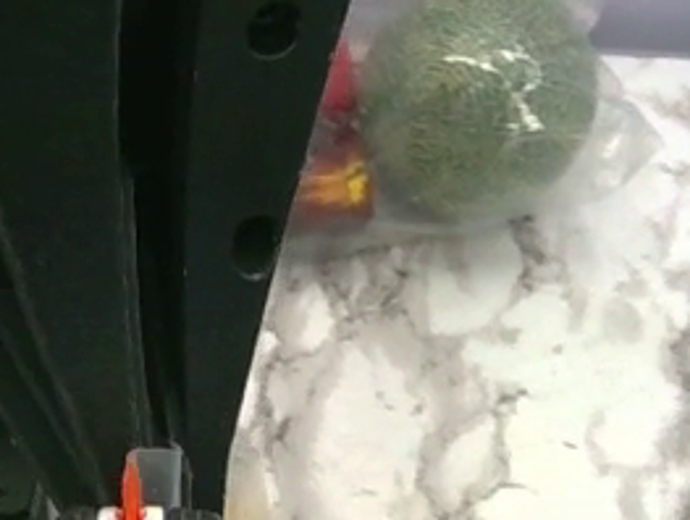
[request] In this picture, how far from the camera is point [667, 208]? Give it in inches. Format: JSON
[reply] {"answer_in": 24.1}
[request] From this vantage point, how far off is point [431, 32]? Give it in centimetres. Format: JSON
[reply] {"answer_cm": 52.9}
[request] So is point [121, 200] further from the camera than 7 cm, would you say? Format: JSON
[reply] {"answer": true}
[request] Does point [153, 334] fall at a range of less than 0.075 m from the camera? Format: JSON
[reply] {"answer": false}
